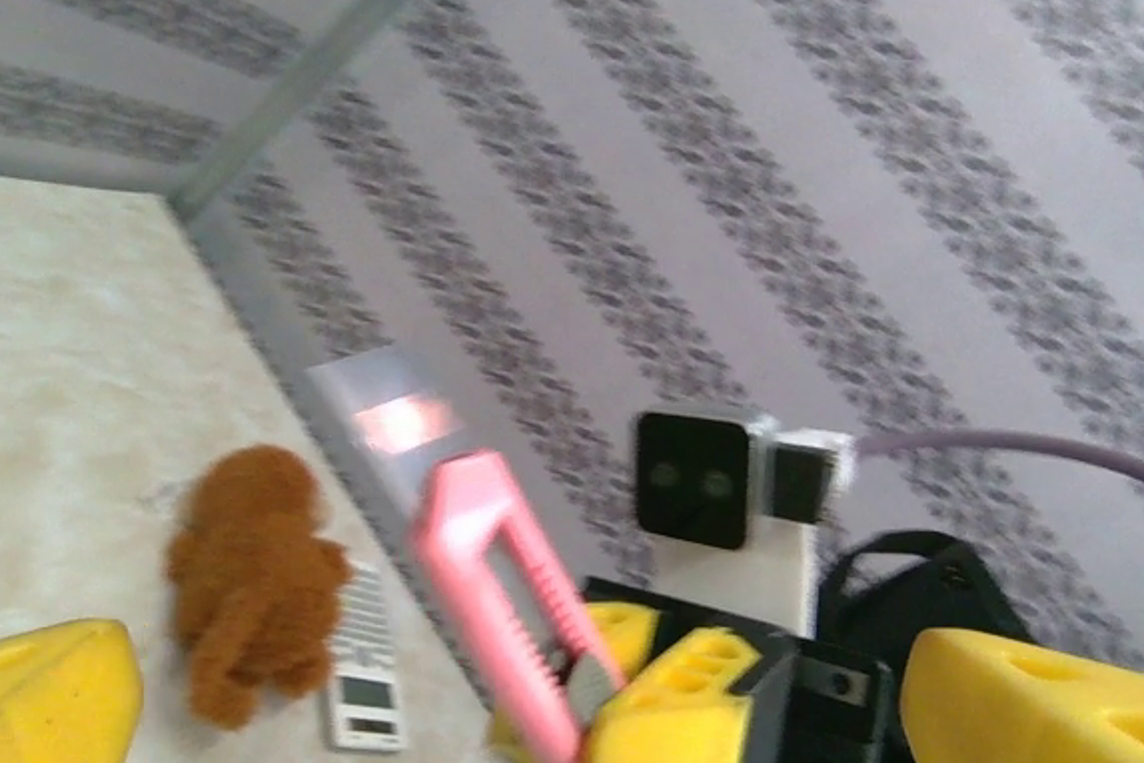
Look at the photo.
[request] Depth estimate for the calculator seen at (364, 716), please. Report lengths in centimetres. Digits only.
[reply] 62.1
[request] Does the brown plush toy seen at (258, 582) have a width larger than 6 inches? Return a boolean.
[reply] false
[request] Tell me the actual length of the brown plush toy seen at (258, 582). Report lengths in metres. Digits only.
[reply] 0.177
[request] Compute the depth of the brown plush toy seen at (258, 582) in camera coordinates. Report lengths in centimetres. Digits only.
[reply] 52.9
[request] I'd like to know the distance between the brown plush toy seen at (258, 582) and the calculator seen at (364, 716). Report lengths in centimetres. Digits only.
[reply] 16.8
